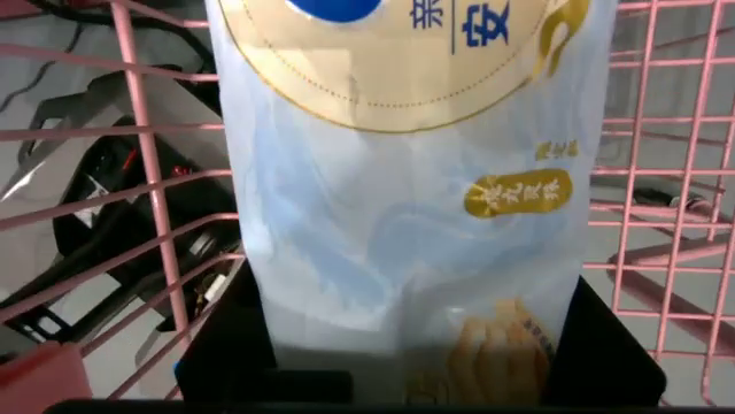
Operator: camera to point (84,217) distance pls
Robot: Approximately 750 mm
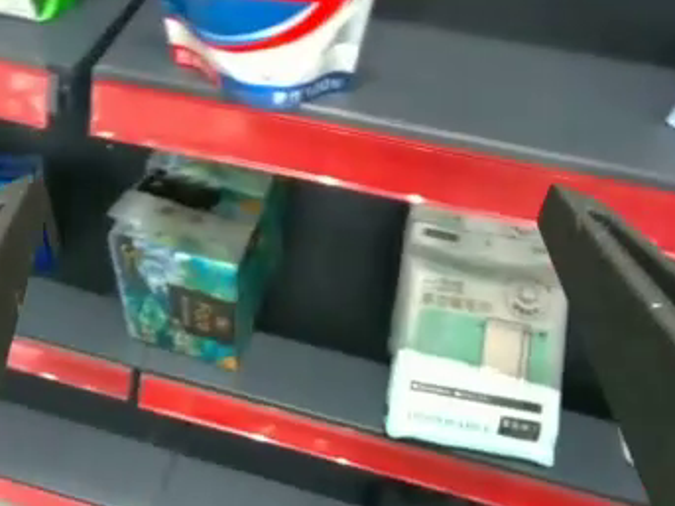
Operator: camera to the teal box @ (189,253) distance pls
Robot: Approximately 600 mm
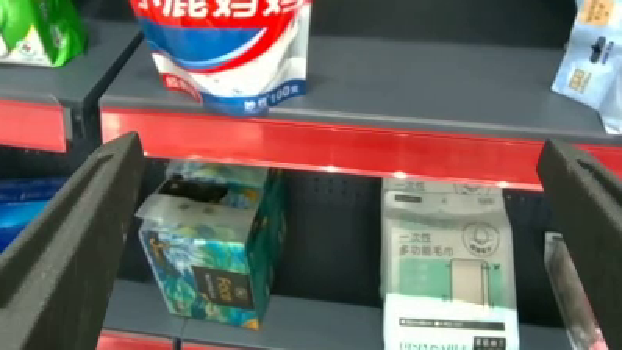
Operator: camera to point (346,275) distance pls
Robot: Approximately 780 mm
